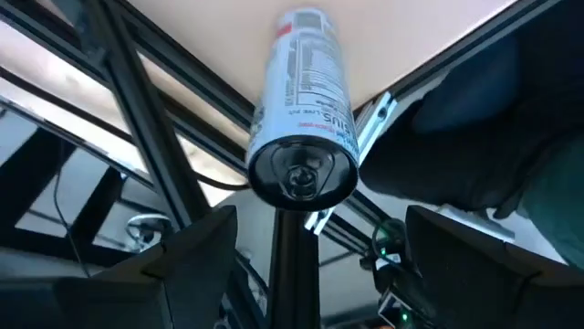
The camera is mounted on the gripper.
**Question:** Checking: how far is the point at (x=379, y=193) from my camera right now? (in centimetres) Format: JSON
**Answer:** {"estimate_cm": 68.7}

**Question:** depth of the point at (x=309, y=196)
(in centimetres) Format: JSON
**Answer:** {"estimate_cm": 14.1}

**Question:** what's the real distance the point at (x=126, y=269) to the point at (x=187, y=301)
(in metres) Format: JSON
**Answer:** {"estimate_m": 0.016}

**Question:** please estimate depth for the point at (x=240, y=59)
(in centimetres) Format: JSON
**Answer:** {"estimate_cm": 25.0}

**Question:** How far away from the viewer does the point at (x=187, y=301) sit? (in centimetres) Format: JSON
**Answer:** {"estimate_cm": 6.8}

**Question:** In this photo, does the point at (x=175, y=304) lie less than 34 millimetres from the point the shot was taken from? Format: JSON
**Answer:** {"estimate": false}

